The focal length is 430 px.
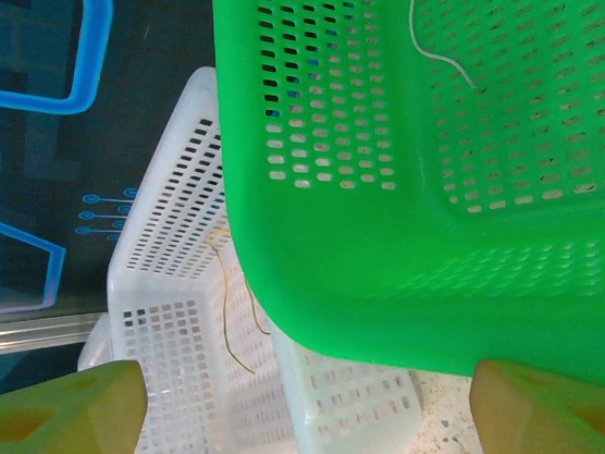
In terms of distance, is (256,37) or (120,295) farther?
(120,295)

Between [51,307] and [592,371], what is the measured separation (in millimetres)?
783

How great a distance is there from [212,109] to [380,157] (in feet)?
0.36

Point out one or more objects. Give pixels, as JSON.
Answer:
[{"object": "green perforated plastic basket", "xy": [366, 264]}, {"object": "thin white cord", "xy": [412, 26]}]

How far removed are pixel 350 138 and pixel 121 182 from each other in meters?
0.33

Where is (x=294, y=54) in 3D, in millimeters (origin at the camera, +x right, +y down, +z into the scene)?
(-4, -78, 193)

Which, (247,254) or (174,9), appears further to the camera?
(174,9)

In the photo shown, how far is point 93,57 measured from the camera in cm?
30.3

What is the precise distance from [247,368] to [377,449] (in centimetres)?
23.3

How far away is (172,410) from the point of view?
1.437 ft

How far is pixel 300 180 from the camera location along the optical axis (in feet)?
0.60

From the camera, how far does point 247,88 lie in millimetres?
180

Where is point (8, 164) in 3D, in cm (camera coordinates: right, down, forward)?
(-26.4, -5.6, 37.8)

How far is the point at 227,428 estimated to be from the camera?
441 millimetres

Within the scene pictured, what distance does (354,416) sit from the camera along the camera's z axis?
0.18 metres

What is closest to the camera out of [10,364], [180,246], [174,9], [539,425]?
[539,425]

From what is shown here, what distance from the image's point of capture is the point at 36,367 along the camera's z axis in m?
0.72

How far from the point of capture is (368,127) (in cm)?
20.5
